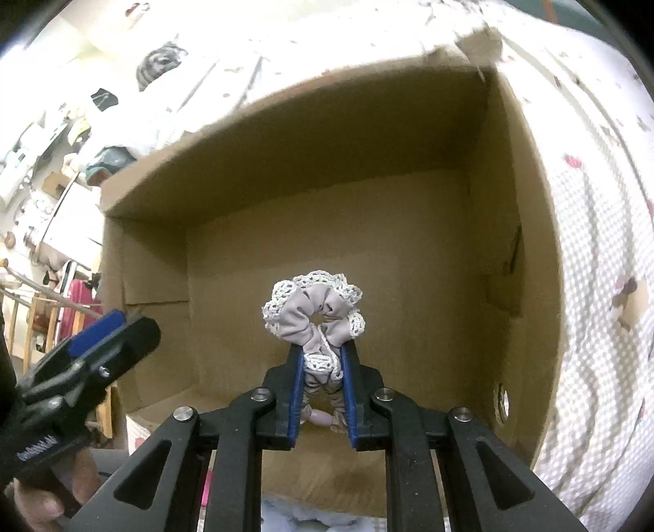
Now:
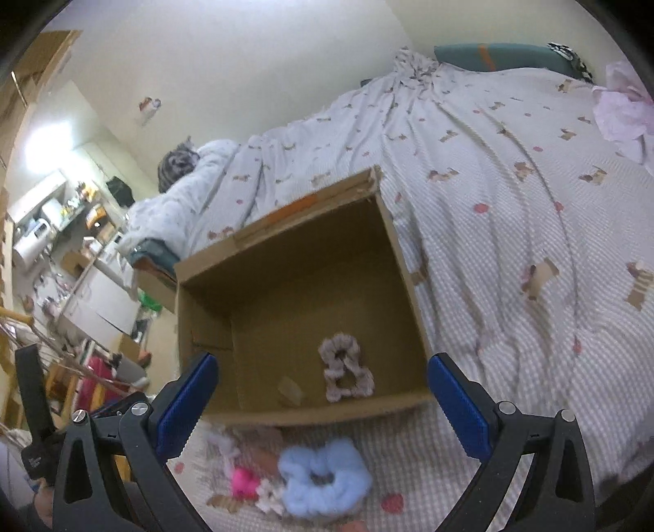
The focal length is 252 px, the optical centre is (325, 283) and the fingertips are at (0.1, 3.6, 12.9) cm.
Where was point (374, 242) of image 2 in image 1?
[450, 151]
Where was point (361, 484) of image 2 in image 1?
out of view
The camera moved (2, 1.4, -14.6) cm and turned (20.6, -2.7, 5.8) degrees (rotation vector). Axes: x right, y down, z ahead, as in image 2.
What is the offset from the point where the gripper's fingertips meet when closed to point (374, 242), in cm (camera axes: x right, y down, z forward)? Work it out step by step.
Same point in image 1: (450, 151)
Lens distortion: too large to triangulate
Estimated depth ≈ 29.8 cm
Right of the camera ≈ 5.9 cm
Down from the camera ≈ -5.0 cm
From the fingertips = (right, down, depth) - fingertips = (5.9, -5.0, 29.8) - (0.1, 3.6, 12.9) = (5.8, -8.6, 16.9) cm
Between the fingers? no
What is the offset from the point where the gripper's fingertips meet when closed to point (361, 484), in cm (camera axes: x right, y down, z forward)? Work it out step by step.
Same point in image 1: out of view, so can't triangulate
Estimated depth ≈ 16.6 cm
Right of the camera ≈ 3.2 cm
Down from the camera ≈ 17.4 cm
From the fingertips = (right, down, depth) - fingertips = (3.2, 17.4, 16.6) - (0.1, 3.6, 12.9) = (3.1, 13.8, 3.7) cm
Between the fingers? no
